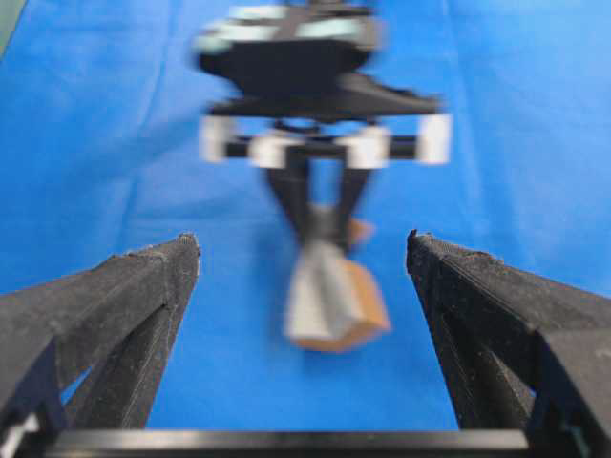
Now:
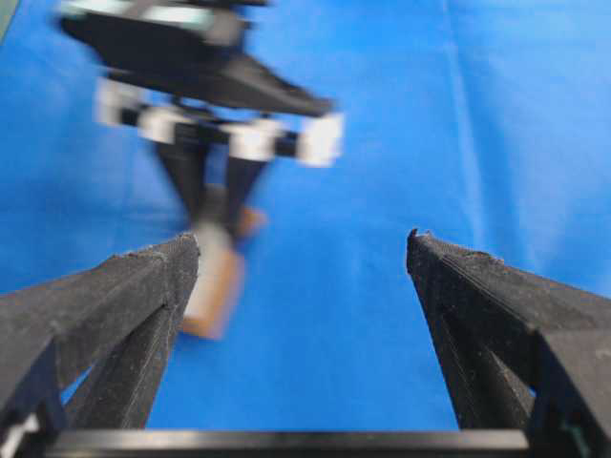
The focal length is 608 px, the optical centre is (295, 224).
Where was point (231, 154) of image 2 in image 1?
moved
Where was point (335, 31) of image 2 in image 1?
hidden
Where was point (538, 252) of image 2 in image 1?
[540, 258]
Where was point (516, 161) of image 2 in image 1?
[518, 167]
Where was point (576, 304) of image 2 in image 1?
on the gripper
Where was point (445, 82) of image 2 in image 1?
[446, 88]
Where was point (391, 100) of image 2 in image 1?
hidden
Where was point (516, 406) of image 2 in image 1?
on the gripper
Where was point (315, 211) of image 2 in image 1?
hidden
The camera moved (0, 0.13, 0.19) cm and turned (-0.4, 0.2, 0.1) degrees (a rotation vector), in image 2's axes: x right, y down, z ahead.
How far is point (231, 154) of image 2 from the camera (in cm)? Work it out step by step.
Same point in image 1: it moved, so can't triangulate
Depth by eye ≈ 33.7 cm
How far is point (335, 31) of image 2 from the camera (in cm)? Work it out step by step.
Same point in image 1: hidden, so can't triangulate
Depth by eye ≈ 54.9 cm
